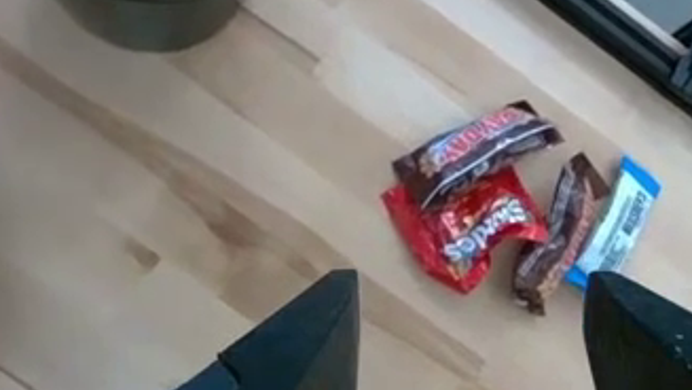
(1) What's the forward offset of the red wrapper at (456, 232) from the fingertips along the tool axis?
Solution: ~26.0 centimeters.
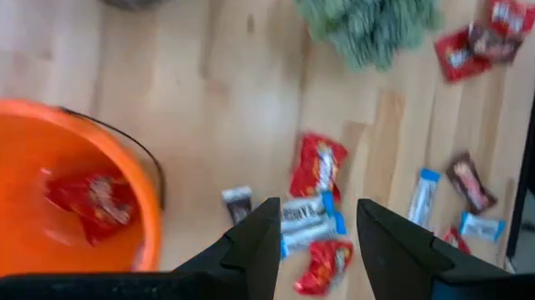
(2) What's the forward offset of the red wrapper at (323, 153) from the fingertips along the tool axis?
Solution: ~23.6 centimeters.
